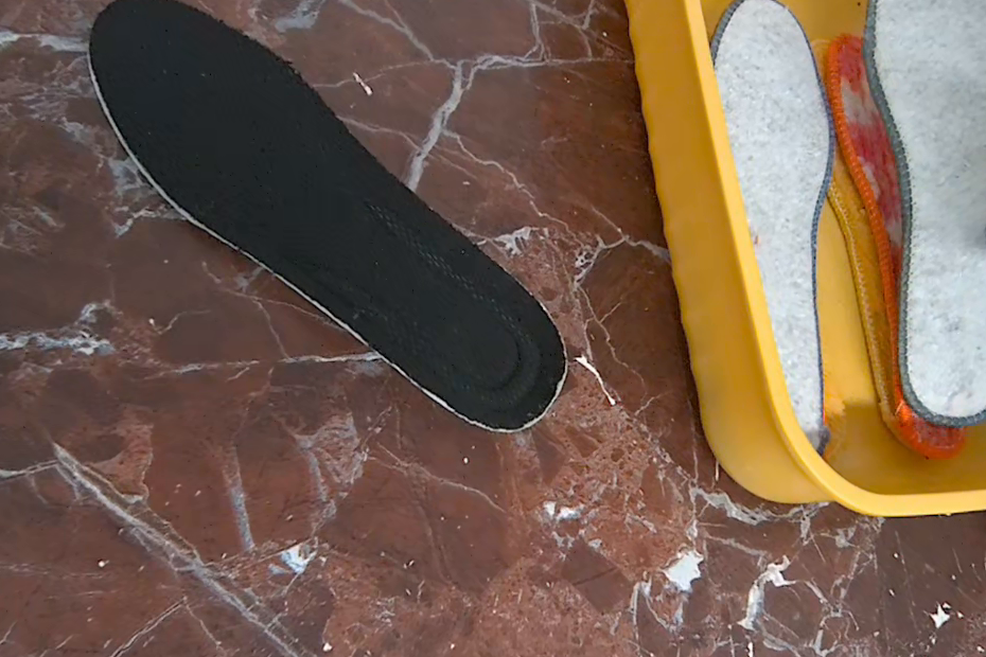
If a visual-servo error is the black insole near x=319, y=210's pixel position minus the grey insole near x=950, y=166's, does the x part of that error point right or left?
A. right
B. left
Answer: B.
If I flick the black insole near x=319, y=210 sideways toward whichever left-or-right border of the image is closest, does it go left or right?
A. left
B. right
Answer: A.
